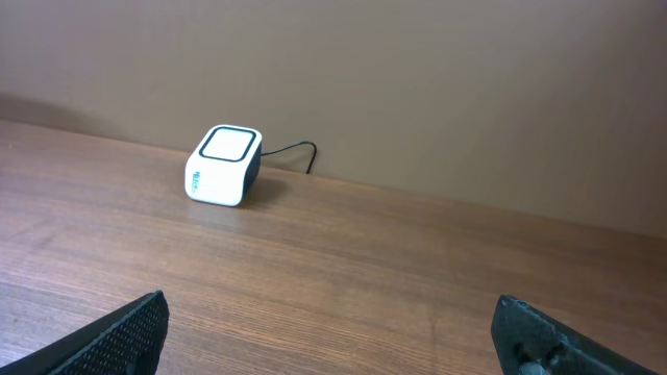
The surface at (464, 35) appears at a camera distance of 20 inches.
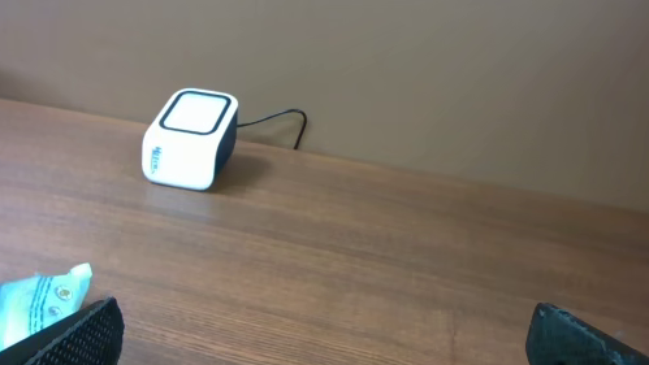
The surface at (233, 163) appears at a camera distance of 23 inches.
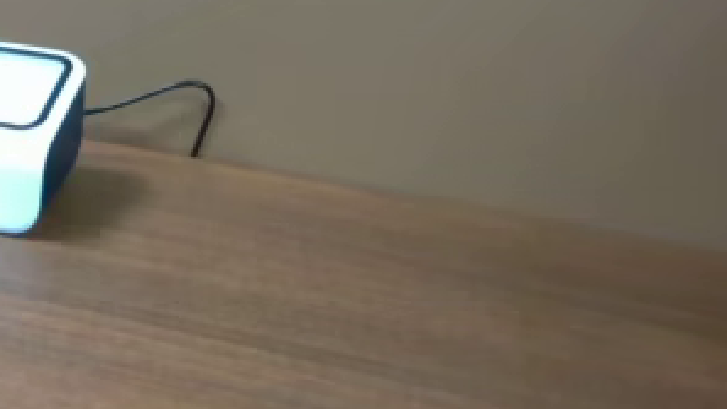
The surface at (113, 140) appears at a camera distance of 25 inches.
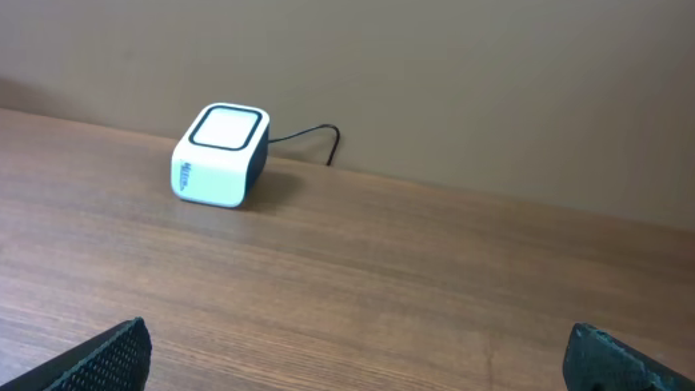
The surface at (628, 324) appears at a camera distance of 16 inches.
